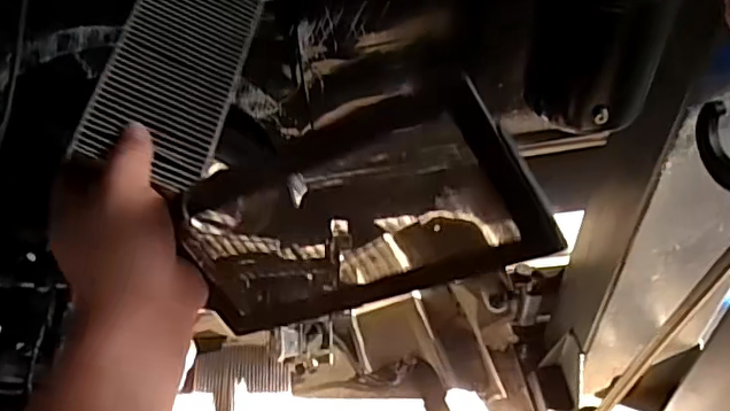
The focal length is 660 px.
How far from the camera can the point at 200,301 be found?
0.385 meters

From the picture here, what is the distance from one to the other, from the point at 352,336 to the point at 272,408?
10.80 inches

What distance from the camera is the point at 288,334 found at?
1541 mm

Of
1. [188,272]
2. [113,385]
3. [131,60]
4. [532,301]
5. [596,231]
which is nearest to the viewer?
[113,385]

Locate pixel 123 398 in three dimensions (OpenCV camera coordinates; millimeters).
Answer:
(-121, 97, 328)

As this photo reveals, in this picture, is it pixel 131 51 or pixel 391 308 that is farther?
pixel 391 308

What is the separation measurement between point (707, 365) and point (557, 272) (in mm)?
591

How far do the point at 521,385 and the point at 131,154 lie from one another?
1449 mm

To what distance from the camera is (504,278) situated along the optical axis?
5.386ft

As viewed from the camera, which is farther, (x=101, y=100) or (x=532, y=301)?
(x=532, y=301)

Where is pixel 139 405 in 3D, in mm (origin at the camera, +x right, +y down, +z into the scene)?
(-114, 101, 331)

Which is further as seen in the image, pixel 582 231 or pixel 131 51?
pixel 582 231

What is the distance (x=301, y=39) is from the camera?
1.431 metres

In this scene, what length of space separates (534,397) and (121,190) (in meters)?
1.469

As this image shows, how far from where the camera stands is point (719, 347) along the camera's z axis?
98.9cm

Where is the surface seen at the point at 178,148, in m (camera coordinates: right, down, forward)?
(-0.120, -0.036, 0.421)

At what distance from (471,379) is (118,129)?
1419 mm

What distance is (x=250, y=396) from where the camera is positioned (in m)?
1.592

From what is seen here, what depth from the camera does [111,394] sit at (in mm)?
327

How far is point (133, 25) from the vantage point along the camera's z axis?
43.7 cm

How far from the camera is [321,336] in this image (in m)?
1.578

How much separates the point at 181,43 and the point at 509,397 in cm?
140.4

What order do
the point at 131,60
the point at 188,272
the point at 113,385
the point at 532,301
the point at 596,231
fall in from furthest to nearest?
1. the point at 532,301
2. the point at 596,231
3. the point at 131,60
4. the point at 188,272
5. the point at 113,385
